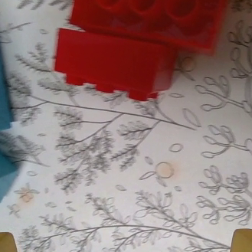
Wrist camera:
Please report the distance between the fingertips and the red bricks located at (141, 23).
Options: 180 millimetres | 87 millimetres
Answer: 87 millimetres
